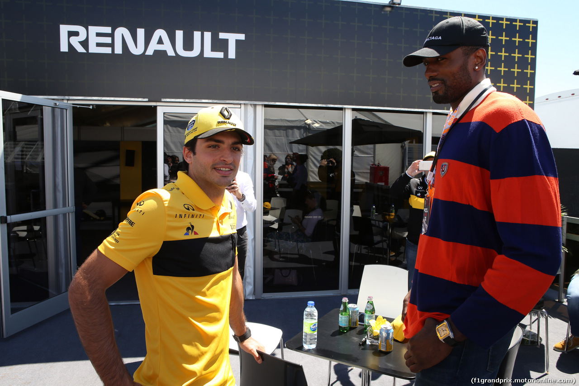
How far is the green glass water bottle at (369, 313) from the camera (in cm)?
244.1
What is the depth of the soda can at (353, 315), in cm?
251.0
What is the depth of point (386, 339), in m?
2.141
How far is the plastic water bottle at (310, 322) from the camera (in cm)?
225.8
